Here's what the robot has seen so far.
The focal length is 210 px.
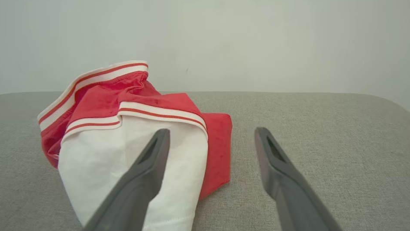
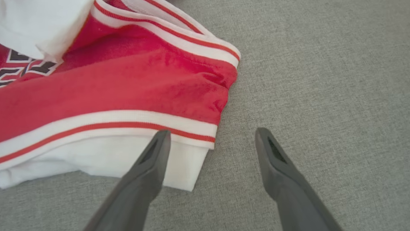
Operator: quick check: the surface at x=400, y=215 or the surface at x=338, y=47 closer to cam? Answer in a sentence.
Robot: When the surface at x=400, y=215 and the surface at x=338, y=47 are compared by distance to the camera, the closer is the surface at x=400, y=215.
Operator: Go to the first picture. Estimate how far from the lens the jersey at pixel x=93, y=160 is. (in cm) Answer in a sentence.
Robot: Measured from the camera, the jersey at pixel x=93, y=160 is 18.8 cm away.
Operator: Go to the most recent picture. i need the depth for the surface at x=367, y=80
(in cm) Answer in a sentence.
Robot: The surface at x=367, y=80 has a depth from the camera of 16.3 cm.
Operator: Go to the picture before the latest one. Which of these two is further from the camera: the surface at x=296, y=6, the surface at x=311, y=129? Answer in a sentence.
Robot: Comparing the surface at x=296, y=6 with the surface at x=311, y=129, the object at greater depth is the surface at x=296, y=6.
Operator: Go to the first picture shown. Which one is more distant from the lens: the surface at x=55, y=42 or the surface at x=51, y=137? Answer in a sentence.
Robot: Looking at the surface at x=55, y=42 and the surface at x=51, y=137, the one further back is the surface at x=55, y=42.
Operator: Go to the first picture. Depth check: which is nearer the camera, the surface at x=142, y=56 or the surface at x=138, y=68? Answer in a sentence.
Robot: Checking the surface at x=142, y=56 against the surface at x=138, y=68, the one with less depth is the surface at x=138, y=68.
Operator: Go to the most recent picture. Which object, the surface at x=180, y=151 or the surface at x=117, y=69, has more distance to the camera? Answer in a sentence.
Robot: Of the surface at x=180, y=151 and the surface at x=117, y=69, the one sitting further away is the surface at x=117, y=69.
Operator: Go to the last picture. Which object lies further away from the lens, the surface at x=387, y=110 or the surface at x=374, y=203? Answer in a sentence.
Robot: Of the surface at x=387, y=110 and the surface at x=374, y=203, the one farther from the camera is the surface at x=387, y=110.
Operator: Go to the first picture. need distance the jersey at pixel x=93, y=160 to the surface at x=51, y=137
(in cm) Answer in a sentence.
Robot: The jersey at pixel x=93, y=160 and the surface at x=51, y=137 are 7.6 cm apart.
